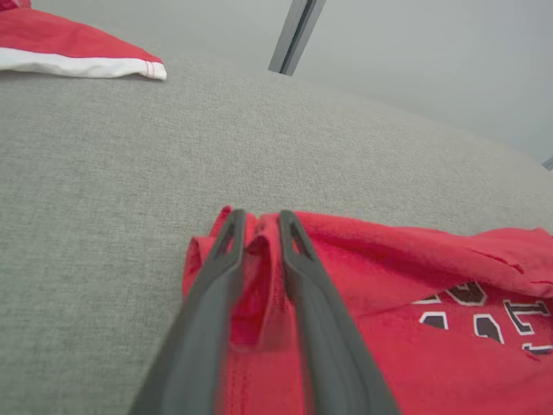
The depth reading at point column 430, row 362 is 162 millimetres.
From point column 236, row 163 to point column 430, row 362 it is 178 millimetres.
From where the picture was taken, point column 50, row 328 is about 117 millimetres away.
